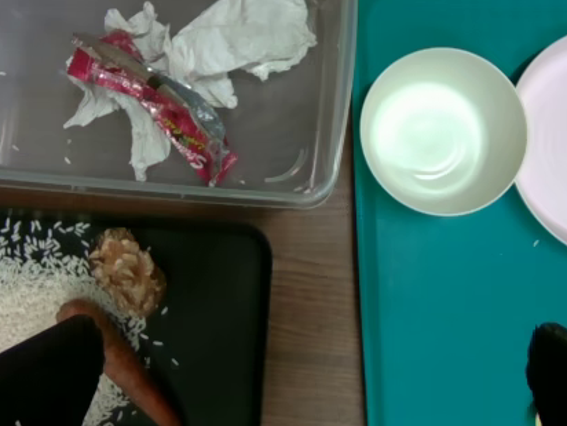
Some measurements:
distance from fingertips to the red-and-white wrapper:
288mm.
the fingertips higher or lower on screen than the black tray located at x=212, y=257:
Lower.
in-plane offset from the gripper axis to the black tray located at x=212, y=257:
Left by 80mm and down by 132mm.
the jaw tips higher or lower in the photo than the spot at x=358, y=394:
Higher.
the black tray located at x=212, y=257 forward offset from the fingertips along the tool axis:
213mm.
